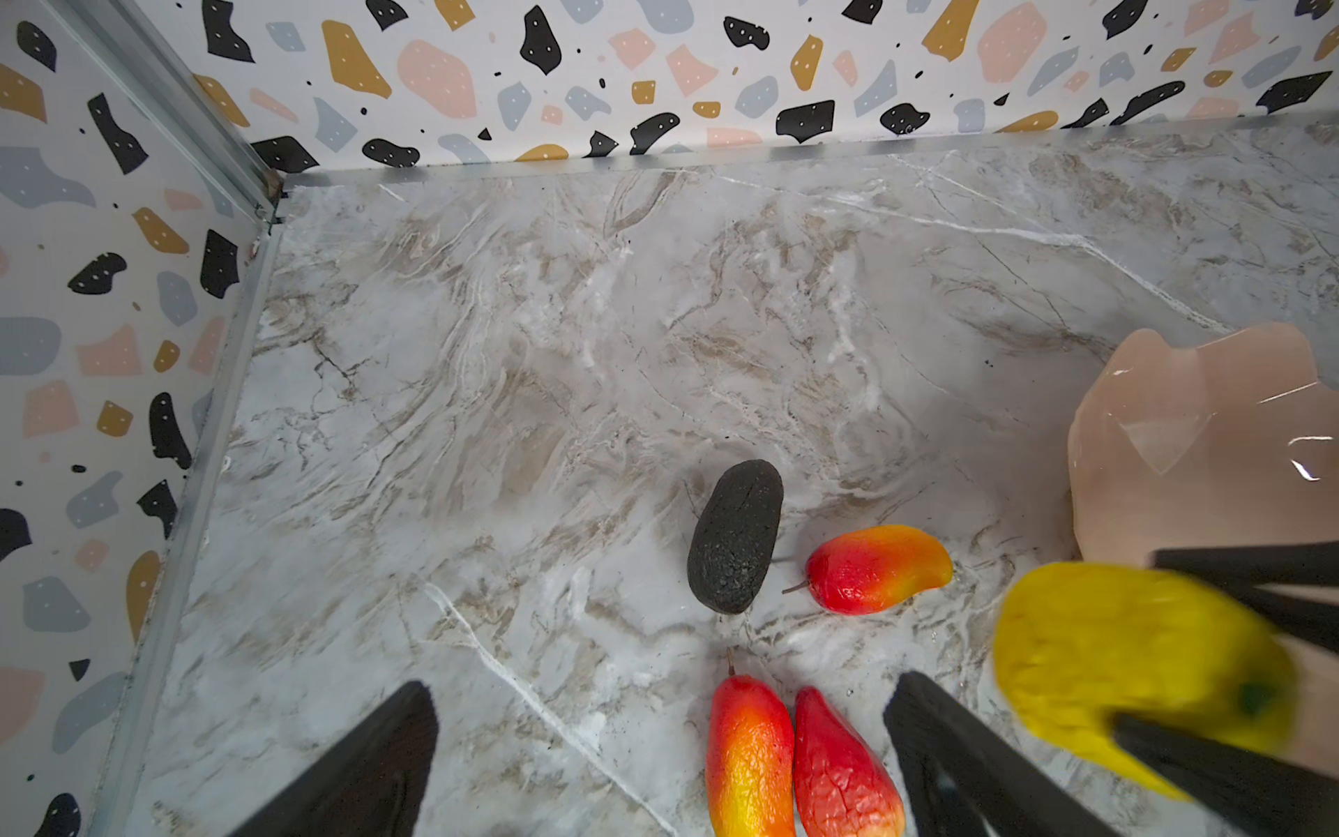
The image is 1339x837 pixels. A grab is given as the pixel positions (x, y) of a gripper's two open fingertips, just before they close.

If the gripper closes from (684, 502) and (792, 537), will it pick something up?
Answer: Yes

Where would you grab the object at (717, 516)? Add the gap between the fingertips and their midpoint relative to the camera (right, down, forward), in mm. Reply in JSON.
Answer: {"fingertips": [[681, 516], [785, 554]], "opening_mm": 68, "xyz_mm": [44, 60, 296]}

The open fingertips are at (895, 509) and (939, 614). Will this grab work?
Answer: Yes

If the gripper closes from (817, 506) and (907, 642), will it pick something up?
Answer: Yes

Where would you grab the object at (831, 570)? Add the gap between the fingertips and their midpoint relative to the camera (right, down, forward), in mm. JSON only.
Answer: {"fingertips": [[842, 518], [891, 627]], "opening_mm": 65, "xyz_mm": [126, 79, 291]}

